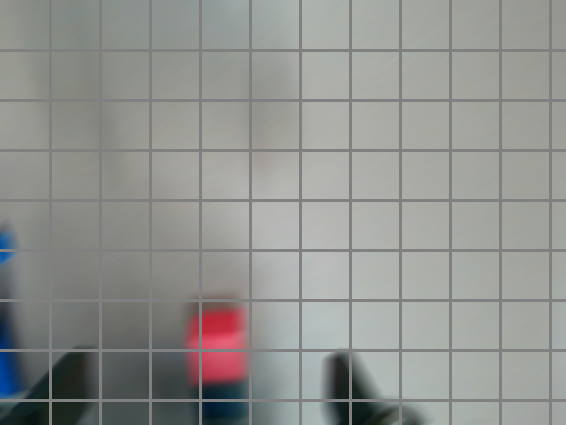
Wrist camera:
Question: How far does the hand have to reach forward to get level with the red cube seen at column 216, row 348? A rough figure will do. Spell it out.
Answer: Nine centimetres

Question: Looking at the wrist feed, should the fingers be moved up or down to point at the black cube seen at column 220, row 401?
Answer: Down

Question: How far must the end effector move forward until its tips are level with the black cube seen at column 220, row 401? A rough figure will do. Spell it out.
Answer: Nine centimetres

